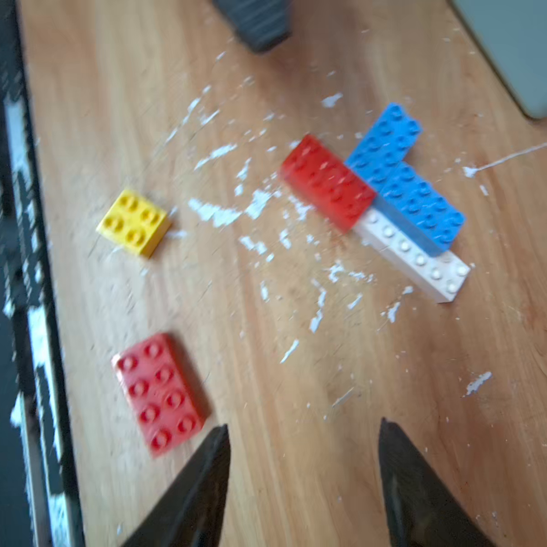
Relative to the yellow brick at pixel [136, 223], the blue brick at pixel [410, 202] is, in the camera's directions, 19.2 cm to the right, 1.8 cm up and 2.5 cm forward.
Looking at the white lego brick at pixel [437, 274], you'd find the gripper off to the left in this shot.
